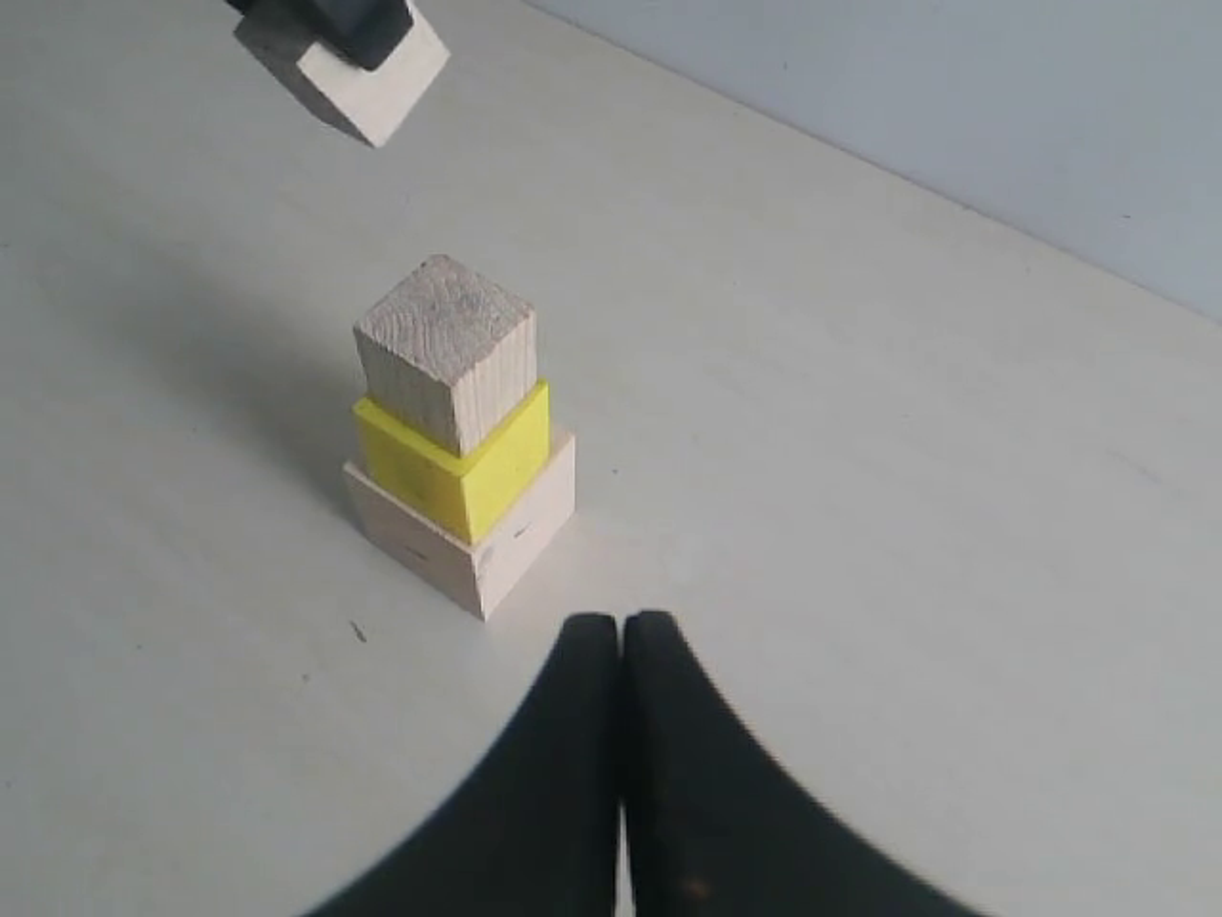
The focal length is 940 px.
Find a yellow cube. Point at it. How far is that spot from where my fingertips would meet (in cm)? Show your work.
Where the fingertips would meet: pixel (620, 685), depth ≈ 12.0 cm
Yellow cube: pixel (468, 491), depth ≈ 38.6 cm
Forward = object depth − fingertip depth = 38.6 − 12.0 = 26.6 cm
Right of the fingertips ≈ -5.9 cm
Down from the fingertips ≈ -0.5 cm
Total distance = √(forward² + right² + down²) = √(26.6² + (-5.9)² + (-0.5)²) = 27.3 cm
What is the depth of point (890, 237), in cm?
66.1
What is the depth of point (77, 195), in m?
0.654
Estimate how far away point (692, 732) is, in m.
0.086
